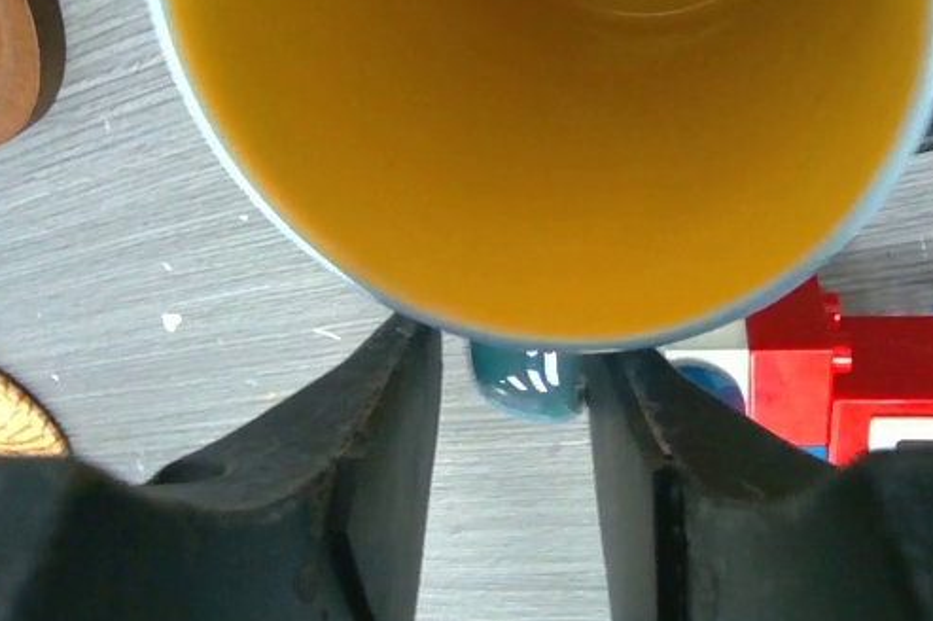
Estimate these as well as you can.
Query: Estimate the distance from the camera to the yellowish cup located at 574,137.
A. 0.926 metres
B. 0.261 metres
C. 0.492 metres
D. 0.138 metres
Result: D
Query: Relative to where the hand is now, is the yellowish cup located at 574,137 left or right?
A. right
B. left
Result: A
